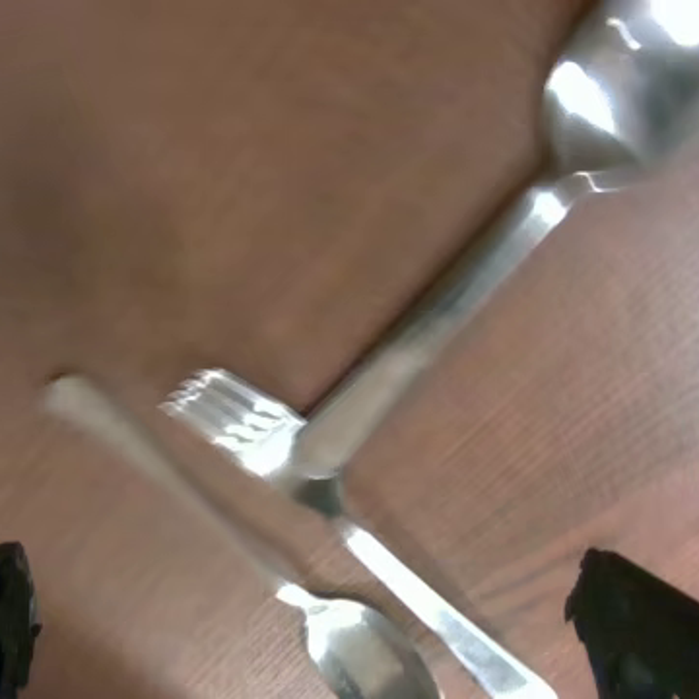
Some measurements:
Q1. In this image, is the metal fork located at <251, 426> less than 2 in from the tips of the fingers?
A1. nope

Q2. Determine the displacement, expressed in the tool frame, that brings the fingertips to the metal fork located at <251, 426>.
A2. 0.8 in to the left; 2.0 in down; 4.9 in forward

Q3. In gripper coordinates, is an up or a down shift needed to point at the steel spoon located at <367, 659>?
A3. down

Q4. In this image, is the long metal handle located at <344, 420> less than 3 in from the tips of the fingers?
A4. nope

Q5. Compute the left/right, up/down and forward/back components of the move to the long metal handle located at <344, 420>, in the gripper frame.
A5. 0.5 in to the right; 1.8 in down; 4.7 in forward

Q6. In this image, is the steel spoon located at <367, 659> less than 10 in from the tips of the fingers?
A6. yep

